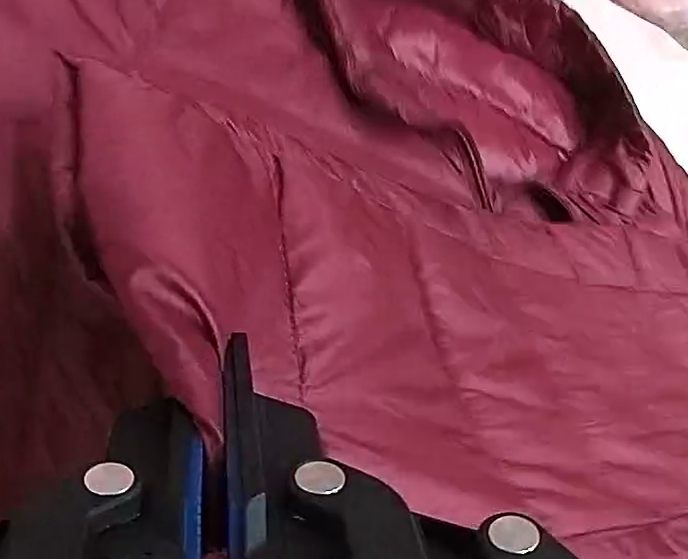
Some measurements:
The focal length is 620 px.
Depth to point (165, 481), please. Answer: 8.1 cm
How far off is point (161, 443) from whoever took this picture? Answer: 8.9 cm
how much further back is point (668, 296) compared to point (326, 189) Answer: 10.3 cm
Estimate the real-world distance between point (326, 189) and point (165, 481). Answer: 16.4 cm
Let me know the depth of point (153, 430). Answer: 9.1 cm
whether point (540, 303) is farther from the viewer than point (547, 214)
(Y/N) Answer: N
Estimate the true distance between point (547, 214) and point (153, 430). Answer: 27.6 cm
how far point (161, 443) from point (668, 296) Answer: 33.1 cm
